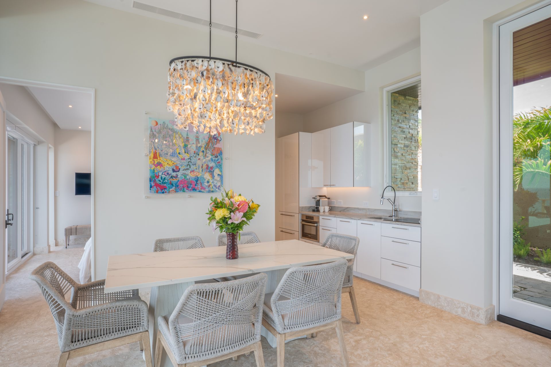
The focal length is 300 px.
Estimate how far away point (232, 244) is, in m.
2.230
